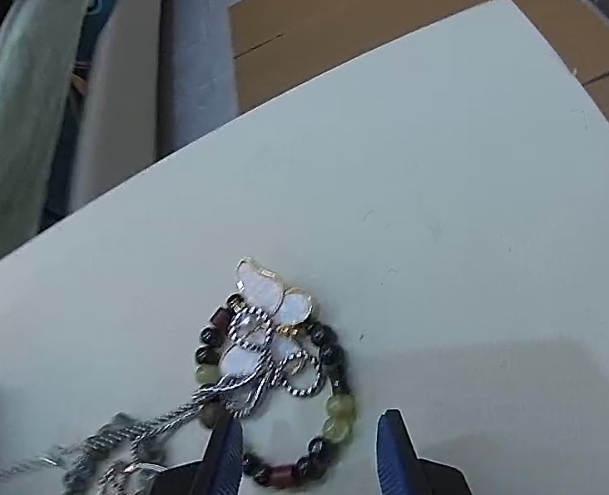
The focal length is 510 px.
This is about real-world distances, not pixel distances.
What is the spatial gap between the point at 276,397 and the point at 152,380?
58mm

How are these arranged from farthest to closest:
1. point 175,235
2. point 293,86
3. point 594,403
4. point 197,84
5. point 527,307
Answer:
point 197,84
point 293,86
point 175,235
point 527,307
point 594,403

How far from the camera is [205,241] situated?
0.695 ft

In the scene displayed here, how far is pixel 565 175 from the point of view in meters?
0.151

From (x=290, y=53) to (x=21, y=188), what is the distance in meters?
0.653

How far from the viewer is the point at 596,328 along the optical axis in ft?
0.416

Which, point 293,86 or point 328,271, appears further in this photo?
point 293,86

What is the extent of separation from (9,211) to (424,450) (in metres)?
0.496

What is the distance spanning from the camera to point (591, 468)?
11.1 cm

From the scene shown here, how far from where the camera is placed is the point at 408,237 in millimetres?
169

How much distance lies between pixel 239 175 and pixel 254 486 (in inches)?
5.08

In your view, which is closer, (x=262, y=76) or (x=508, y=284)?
(x=508, y=284)

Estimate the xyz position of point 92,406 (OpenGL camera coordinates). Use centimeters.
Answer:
(-9.2, -6.7, -20.0)

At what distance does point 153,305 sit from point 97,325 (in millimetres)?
35

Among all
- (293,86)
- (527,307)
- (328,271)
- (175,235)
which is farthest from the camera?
(293,86)

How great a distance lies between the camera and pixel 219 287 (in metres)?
0.197

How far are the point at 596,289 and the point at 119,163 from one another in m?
0.712

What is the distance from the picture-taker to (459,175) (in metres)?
0.170

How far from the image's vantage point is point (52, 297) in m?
0.246

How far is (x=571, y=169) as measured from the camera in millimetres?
151

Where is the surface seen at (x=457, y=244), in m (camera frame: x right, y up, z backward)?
(0.049, 0.002, -0.159)

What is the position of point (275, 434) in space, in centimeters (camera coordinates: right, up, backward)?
(-0.9, -6.1, -15.8)
